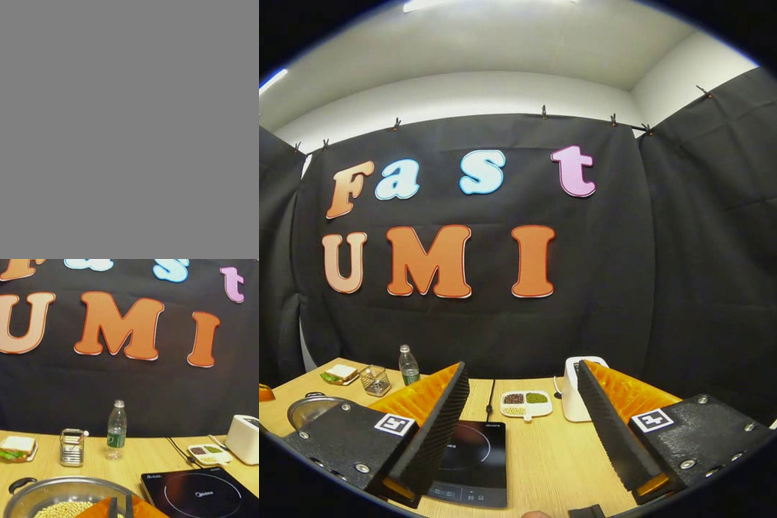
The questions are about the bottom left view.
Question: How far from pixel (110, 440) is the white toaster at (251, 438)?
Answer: The distance separating the white toaster at (251, 438) and pixel (110, 440) is roughly 52.4 cm.

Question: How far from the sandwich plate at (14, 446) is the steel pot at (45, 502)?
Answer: The distance separating the steel pot at (45, 502) and the sandwich plate at (14, 446) is roughly 27.9 cm.

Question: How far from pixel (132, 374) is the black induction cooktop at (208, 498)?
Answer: The distance separating the black induction cooktop at (208, 498) and pixel (132, 374) is roughly 64.7 cm.

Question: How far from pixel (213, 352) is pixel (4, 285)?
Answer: The distance separating pixel (4, 285) and pixel (213, 352) is roughly 107.3 cm.

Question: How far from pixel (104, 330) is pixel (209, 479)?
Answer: The distance separating pixel (209, 479) and pixel (104, 330) is roughly 73.5 cm.

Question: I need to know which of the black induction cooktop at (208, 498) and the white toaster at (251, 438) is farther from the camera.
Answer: Depth comparison of the black induction cooktop at (208, 498) and the white toaster at (251, 438): the farther is the white toaster.

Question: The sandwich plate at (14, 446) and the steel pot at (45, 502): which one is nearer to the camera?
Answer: Looking at the sandwich plate at (14, 446) and the steel pot at (45, 502), what sits nearer the lens is the steel pot.

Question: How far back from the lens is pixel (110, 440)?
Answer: The camera sees pixel (110, 440) at a depth of 64.6 cm.

